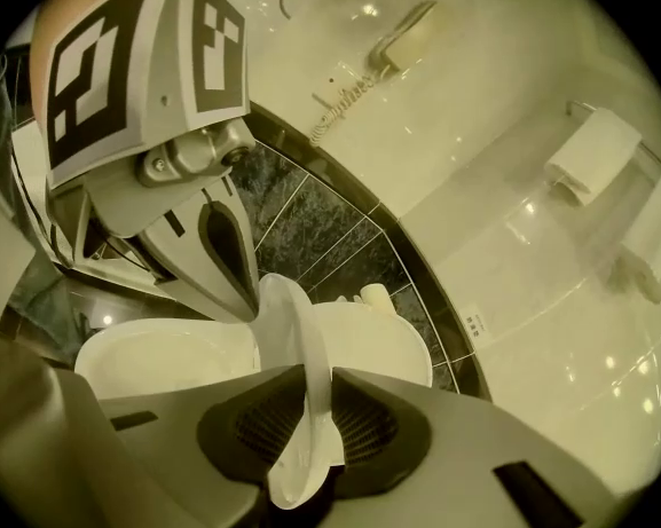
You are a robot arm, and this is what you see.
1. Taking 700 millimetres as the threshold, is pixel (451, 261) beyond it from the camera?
no
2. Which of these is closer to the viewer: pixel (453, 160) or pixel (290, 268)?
pixel (453, 160)
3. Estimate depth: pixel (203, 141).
approx. 67 millimetres
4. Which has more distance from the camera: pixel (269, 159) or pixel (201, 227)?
pixel (269, 159)
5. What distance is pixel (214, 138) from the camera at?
approx. 70 millimetres
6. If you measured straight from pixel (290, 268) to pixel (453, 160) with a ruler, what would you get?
approx. 680 millimetres
